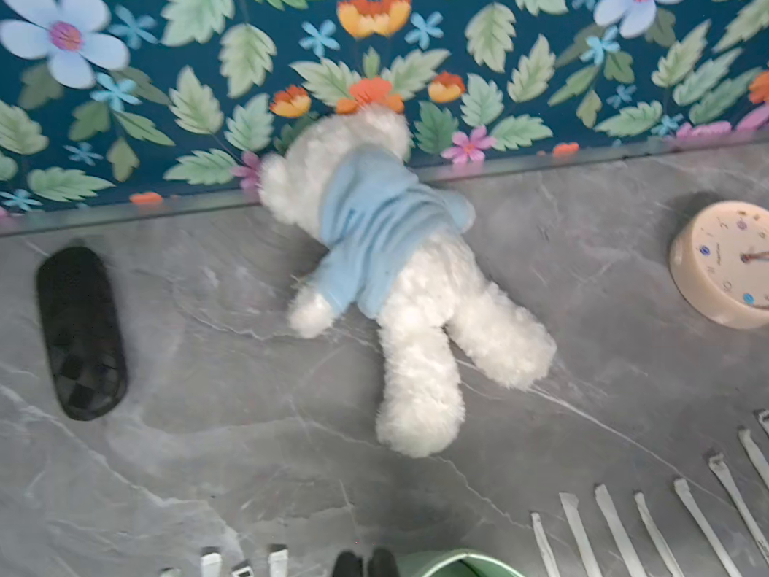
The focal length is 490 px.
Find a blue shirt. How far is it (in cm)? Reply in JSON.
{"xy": [383, 213], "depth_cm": 41.3}
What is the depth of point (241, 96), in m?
0.455
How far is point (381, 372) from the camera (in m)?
0.468
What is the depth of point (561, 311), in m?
0.505
